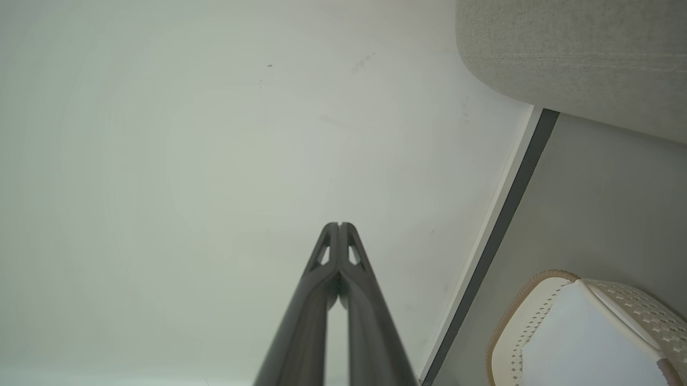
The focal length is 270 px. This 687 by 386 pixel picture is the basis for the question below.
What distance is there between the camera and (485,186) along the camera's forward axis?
601mm

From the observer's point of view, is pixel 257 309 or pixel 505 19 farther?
pixel 257 309

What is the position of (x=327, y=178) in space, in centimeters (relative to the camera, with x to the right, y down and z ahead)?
(-3.0, -7.8, 57.1)

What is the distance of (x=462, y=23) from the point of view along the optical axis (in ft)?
1.006

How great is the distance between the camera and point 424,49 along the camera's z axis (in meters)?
0.465

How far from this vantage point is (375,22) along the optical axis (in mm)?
443

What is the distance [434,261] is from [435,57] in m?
0.480

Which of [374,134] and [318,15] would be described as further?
[374,134]

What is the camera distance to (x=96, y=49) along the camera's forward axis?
0.428 m

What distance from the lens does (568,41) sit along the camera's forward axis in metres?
0.176

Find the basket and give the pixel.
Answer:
(536, 299)

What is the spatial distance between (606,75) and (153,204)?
730 mm

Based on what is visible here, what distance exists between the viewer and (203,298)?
0.712 meters

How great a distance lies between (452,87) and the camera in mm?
499

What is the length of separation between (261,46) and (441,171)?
0.435 m

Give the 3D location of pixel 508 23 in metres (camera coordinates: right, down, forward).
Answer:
(0.154, -0.174, 0.227)

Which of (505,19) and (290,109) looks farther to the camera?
(290,109)

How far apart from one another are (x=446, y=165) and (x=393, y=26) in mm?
292
